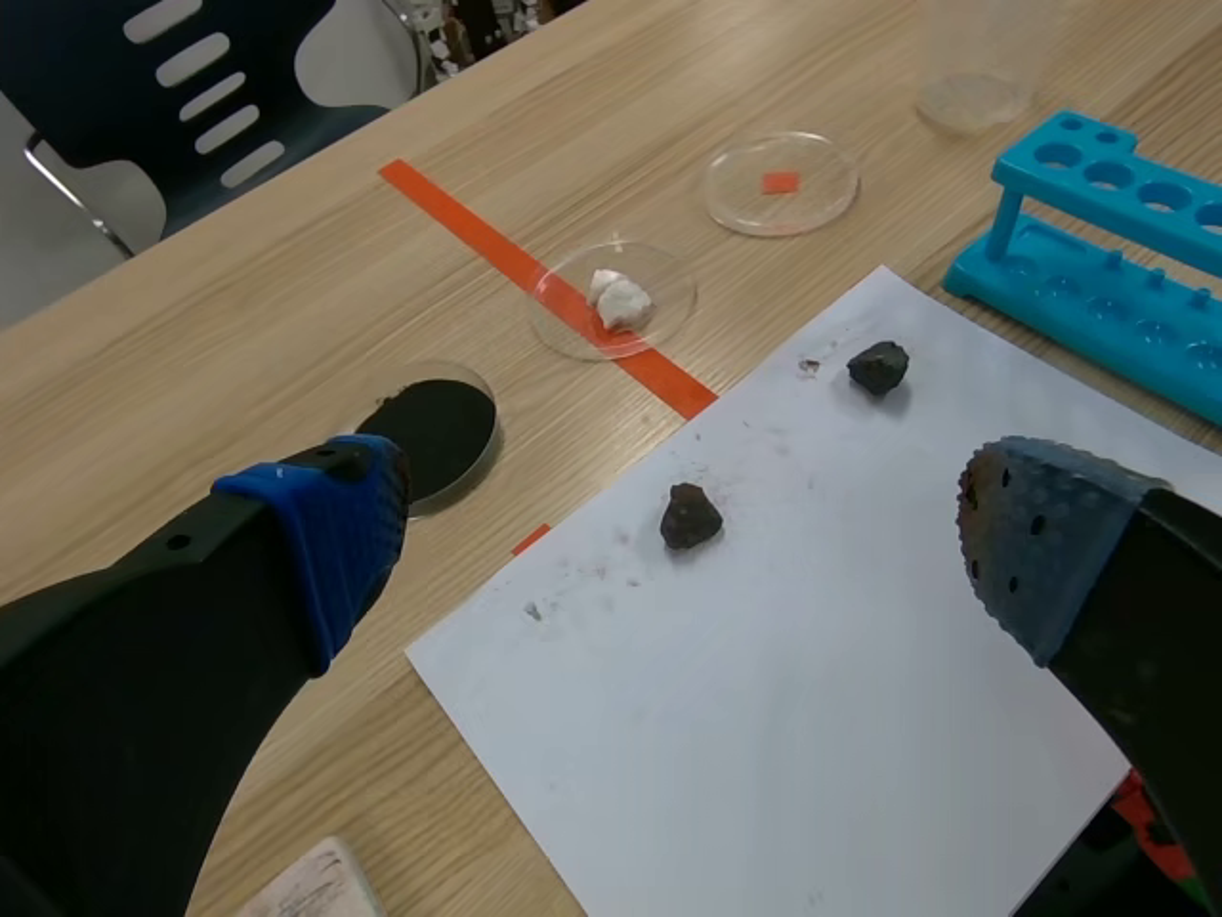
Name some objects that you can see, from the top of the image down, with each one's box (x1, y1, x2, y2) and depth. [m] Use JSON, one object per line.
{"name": "clear plastic cup", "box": [916, 0, 1064, 134], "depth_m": 0.423}
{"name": "dark blue chair", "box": [0, 0, 386, 256], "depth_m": 1.035}
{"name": "blue test tube rack", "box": [943, 111, 1222, 424], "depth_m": 0.329}
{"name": "clear petri dish", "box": [705, 132, 859, 237], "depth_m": 0.443}
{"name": "clear petri dish", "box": [527, 239, 697, 361], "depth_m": 0.411}
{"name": "white paper sheet", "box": [409, 269, 1222, 917], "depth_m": 0.282}
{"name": "white rock", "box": [588, 269, 626, 306], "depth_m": 0.402}
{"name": "white rock", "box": [598, 277, 653, 331], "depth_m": 0.390}
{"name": "dark rock", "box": [848, 340, 909, 397], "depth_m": 0.334}
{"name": "clear petri dish", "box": [340, 361, 502, 518], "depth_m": 0.376}
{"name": "dark rock", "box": [661, 483, 724, 550], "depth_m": 0.307}

